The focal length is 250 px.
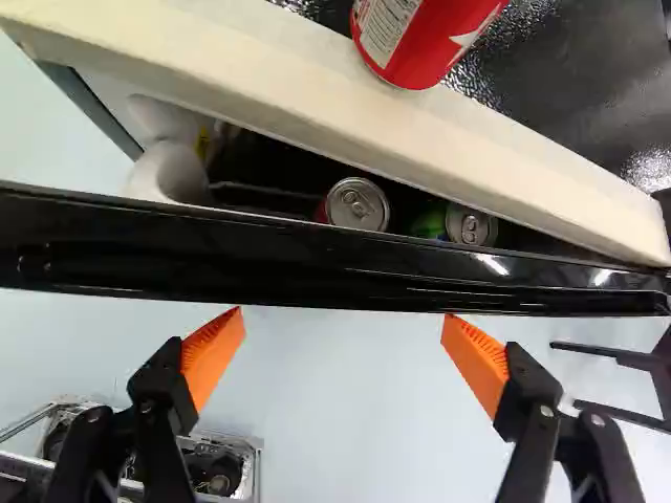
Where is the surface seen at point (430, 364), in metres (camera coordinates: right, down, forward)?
(0.350, 0.414, 1.013)

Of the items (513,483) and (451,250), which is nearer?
(513,483)

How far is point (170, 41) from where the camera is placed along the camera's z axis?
4.21 inches

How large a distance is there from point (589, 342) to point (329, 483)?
1.473 metres

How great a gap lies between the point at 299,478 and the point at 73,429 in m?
0.977

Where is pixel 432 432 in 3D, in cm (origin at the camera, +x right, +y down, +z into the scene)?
(34.9, 67.2, 98.0)

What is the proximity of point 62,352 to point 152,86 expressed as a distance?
96.4 cm

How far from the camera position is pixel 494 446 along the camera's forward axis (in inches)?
41.61

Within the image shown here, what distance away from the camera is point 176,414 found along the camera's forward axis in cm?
11.0

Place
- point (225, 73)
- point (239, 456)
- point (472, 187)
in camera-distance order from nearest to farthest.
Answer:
point (225, 73)
point (472, 187)
point (239, 456)

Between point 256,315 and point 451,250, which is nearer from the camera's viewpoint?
point 451,250

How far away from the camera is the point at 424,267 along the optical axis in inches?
6.15

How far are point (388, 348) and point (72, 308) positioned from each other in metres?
1.005

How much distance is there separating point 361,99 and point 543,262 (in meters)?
0.163

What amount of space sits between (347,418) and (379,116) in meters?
0.990

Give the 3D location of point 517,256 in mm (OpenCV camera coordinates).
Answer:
(118, -4, 169)

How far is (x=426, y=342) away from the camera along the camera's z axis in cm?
101.9

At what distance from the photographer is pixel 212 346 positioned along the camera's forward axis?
0.450ft

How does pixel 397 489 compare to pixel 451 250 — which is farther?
pixel 397 489

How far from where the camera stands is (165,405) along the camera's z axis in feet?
0.348

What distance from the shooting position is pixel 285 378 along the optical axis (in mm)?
846

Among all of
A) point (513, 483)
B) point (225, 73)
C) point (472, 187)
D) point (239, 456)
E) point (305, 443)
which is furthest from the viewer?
point (305, 443)

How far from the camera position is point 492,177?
14.5cm
